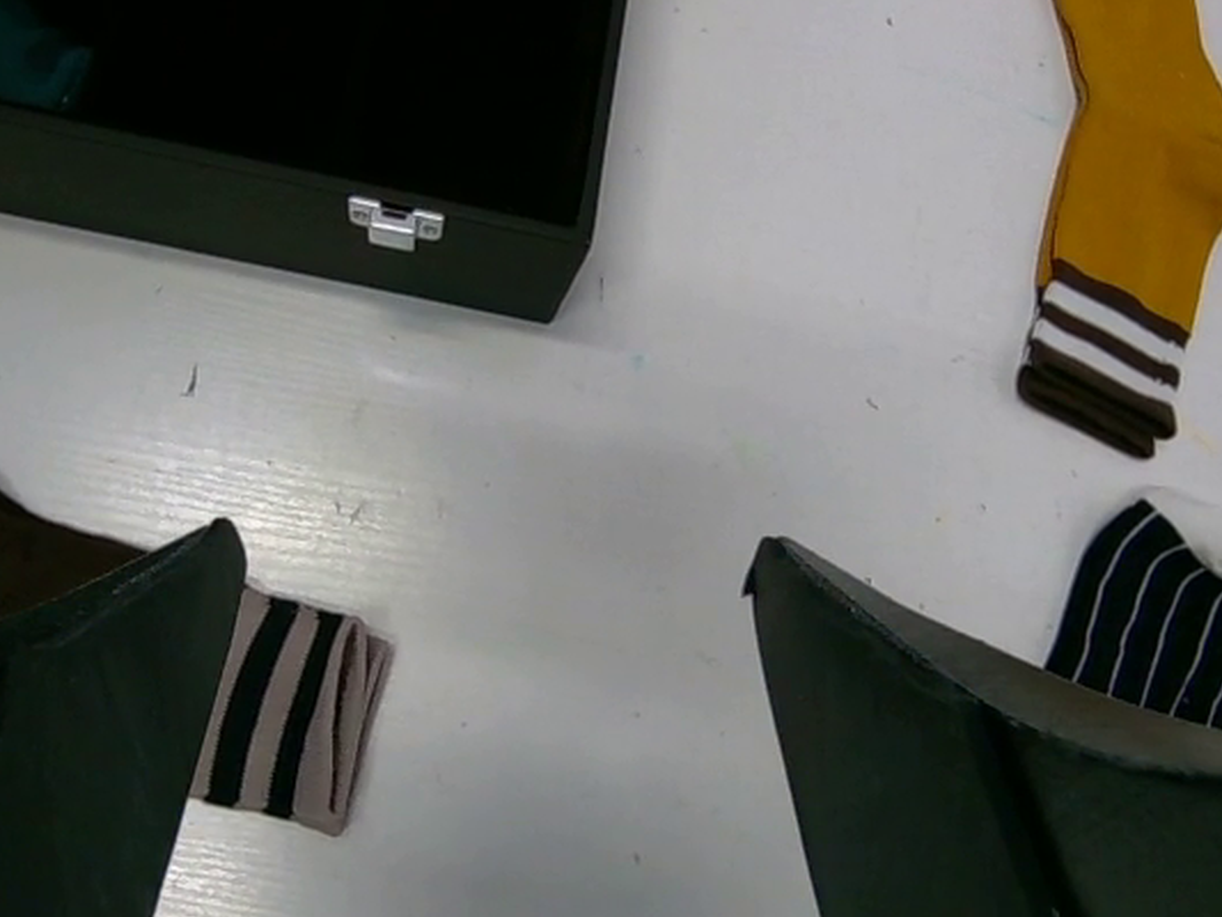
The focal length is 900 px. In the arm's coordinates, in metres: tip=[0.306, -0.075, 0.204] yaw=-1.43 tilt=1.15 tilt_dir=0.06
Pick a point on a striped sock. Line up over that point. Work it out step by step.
Striped sock: pixel (1163, 636)
Spot straight below the gripper: (416, 626)
Gap right in the picture ≈ 0.315 m
Gap up in the picture ≈ 0.003 m
Picture right, in the arm's axes = (cos(yaw), sin(yaw)) = (cos(-1.43), sin(-1.43)) = (0.140, -0.990)
Picture up, in the arm's axes = (-sin(yaw), cos(yaw)) = (0.990, 0.140)
Move = gap right × picture right + gap up × picture up = 0.315 × (0.140, -0.990) + 0.003 × (0.990, 0.140) = (0.047, -0.311) m
New position = tip + move = (0.306, -0.075) + (0.047, -0.311) = (0.353, -0.386) m
Length of the move = √(0.047² + (-0.311)²) = 0.315 m
Lined up to begin with (within 0.02 m)? 0.315 ≥ 0.02, so no
